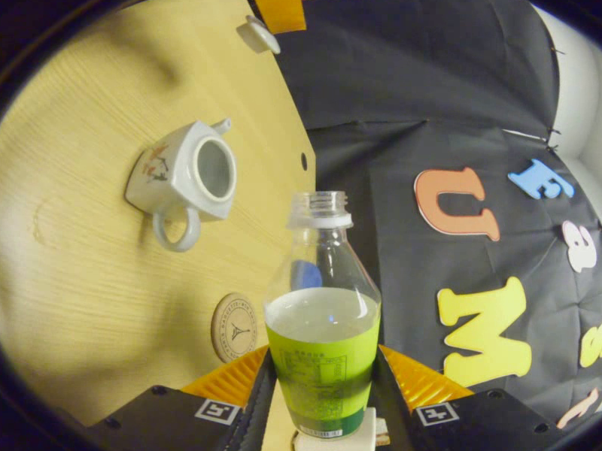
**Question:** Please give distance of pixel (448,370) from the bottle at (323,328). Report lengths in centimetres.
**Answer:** approx. 54.9 cm

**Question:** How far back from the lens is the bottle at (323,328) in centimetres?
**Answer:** approx. 9.1 cm

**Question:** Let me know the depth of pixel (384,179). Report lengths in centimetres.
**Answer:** approx. 75.3 cm

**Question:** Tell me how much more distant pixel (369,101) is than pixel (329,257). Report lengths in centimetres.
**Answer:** approx. 70.3 cm

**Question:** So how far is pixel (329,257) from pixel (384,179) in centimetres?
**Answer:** approx. 72.0 cm

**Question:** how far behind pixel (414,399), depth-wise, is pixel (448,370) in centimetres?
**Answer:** approx. 33.3 cm

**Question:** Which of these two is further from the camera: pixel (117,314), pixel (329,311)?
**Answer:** pixel (117,314)

